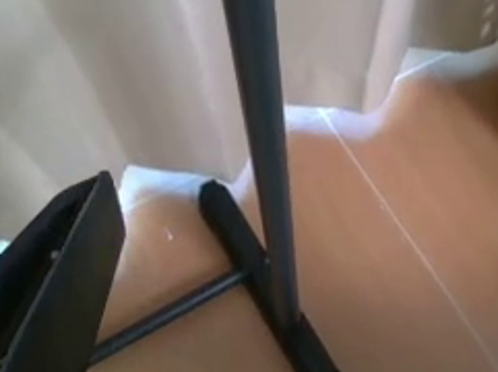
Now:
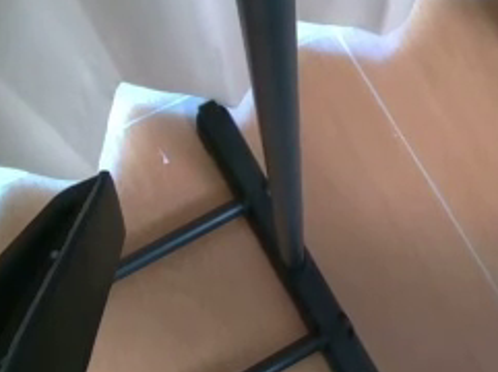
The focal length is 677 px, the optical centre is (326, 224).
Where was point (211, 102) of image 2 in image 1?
[212, 181]
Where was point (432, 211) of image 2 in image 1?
[419, 275]
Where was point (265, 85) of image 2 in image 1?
[258, 130]
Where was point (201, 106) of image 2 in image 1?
[203, 185]
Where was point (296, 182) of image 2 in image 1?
[288, 231]
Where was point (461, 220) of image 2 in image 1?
[446, 282]
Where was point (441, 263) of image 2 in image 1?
[429, 322]
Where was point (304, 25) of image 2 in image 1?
[292, 106]
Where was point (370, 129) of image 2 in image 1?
[358, 202]
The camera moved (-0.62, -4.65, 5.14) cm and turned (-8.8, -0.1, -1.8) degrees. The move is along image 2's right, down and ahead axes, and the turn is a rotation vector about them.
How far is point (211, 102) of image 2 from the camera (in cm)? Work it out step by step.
In image 1: (212, 181)
Lens distortion: small
Without the rotation = (212, 181) rotated by (8.8, 0.1, 1.8) degrees = (214, 71)
Shift in y = 71 - 102 = -31 px
Pixels from centre = 71 - 224 = -153 px
Depth = (focal length * move down - pixels from centre * move ahead) / shift = (677 * (-4.65) - (-153) * 5.14) / (-31) = (-3148.05 - (-786.42)) / (-31) = -2361.63 / (-31) = 76.2 cm
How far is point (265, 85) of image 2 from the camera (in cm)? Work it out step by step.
In image 1: (258, 130)
Lens distortion: small
Without the rotation = (258, 130) rotated by (8.8, 0.1, 1.8) degrees = (262, 19)
Shift in y = 19 - 85 = -66 px
Pixels from centre = 19 - 224 = -205 px
Depth = (focal length * move down - pixels from centre * move ahead) / shift = (677 * (-4.65) - (-205) * 5.14) / (-66) = (-3148.05 - (-1053.7)) / (-66) = -2094.35 / (-66) = 31.7 cm
